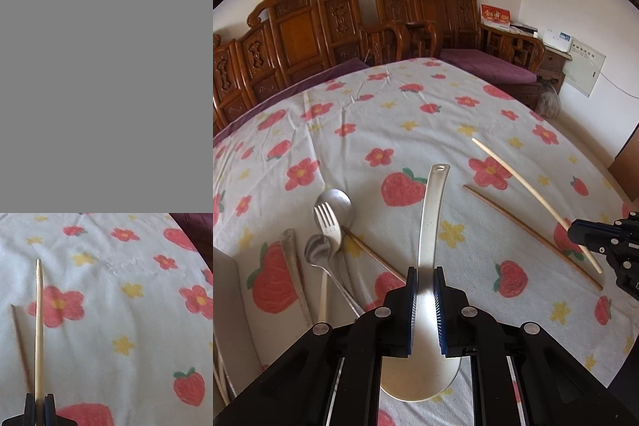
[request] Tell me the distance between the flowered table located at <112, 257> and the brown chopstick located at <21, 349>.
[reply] Roughly 6.8 inches.
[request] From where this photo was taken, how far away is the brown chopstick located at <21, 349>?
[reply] Its depth is about 6.9 inches.
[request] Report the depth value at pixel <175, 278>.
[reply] Looks like 10.8 inches.
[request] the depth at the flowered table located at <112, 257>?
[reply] Approximately 11.1 inches.
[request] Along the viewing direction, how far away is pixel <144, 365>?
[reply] Its depth is about 7.3 inches.
